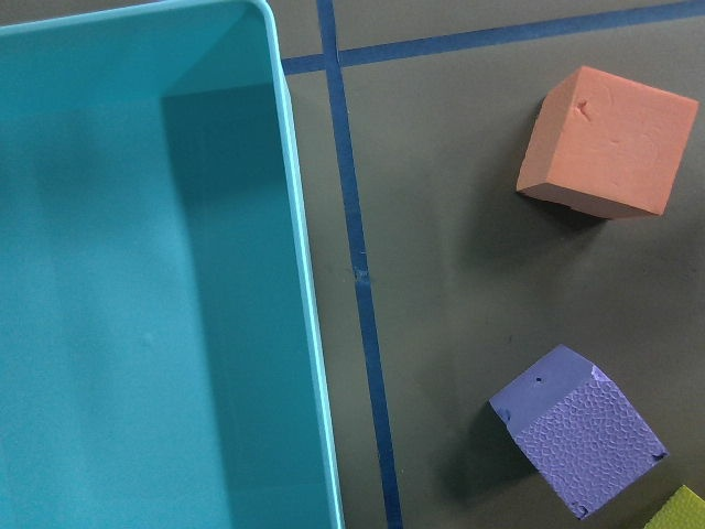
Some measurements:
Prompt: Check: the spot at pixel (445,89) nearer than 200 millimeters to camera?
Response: No.

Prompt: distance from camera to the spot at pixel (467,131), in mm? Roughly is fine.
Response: 318

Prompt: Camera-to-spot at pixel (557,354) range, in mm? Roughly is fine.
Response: 318

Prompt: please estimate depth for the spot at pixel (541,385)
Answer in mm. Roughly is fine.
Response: 300

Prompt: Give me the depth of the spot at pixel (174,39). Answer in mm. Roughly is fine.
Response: 245

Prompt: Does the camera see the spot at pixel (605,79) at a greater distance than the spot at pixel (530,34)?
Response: No.

